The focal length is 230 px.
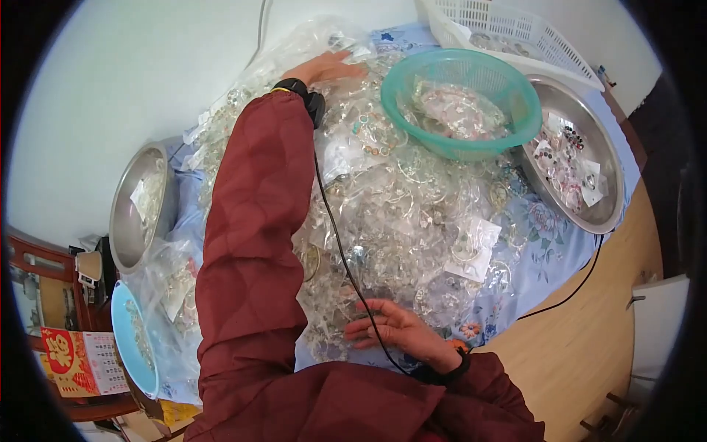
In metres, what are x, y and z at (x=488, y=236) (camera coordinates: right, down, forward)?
(0.215, 0.026, 0.312)

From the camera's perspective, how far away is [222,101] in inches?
19.94

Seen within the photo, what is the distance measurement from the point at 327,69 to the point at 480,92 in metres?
0.268

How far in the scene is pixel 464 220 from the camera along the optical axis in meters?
0.314

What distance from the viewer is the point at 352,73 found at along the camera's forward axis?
33.5 cm

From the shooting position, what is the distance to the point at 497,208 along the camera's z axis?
12.44 inches

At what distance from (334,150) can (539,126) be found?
0.279 m

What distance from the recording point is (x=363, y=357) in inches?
12.88

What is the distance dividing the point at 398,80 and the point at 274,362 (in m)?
0.398

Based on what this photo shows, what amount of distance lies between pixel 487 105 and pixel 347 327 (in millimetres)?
426

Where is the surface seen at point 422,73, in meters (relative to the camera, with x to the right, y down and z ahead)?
(0.122, -0.256, 0.320)

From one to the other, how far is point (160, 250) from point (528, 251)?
71.8 centimetres

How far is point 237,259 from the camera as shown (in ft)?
0.558

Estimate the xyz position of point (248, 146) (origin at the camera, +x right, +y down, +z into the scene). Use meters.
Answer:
(-0.101, -0.071, 0.194)

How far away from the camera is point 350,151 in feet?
0.957

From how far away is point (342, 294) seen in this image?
0.331 metres

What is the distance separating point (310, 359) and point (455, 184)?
376 mm

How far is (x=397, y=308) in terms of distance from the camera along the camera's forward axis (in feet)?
0.969
